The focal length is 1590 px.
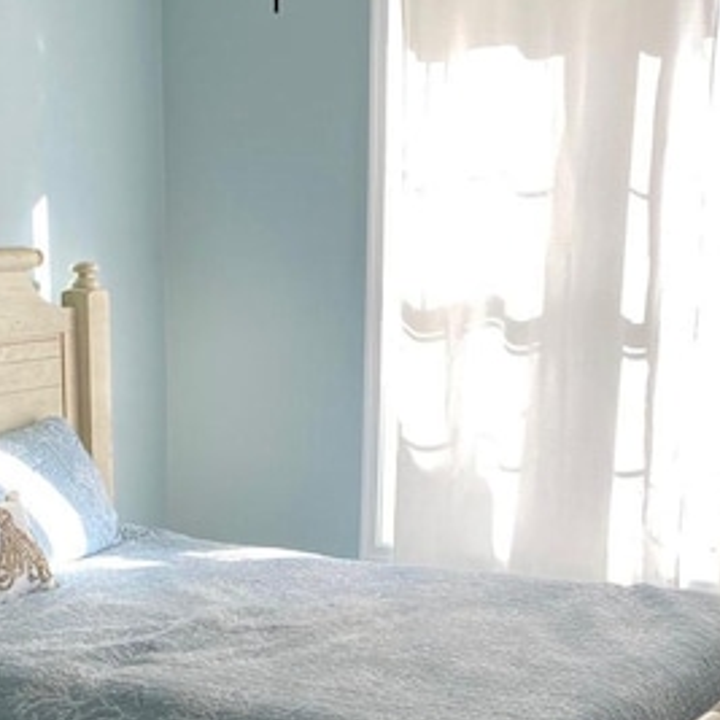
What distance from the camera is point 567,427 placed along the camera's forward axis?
445 centimetres

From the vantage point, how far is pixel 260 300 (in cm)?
498

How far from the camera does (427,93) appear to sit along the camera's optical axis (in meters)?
4.58

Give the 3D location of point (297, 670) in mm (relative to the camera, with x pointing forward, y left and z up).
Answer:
(3045, 120, -601)

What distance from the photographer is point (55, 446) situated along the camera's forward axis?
13.8 ft

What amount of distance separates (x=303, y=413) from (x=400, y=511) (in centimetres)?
47

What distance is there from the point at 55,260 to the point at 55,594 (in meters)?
1.30

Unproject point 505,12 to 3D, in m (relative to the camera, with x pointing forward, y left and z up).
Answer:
(4.46, -0.39, 0.94)

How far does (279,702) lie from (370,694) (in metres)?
0.18

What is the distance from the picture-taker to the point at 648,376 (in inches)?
171

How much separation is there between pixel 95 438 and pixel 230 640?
1415 millimetres

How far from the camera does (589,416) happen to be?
442 centimetres

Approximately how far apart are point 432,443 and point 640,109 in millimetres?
1088

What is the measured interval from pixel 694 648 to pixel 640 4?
1.83 meters

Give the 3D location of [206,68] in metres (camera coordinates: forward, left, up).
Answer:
(5.00, 0.48, 0.90)

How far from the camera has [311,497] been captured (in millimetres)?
4956

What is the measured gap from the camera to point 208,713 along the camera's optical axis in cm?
280

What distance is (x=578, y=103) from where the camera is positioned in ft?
14.4
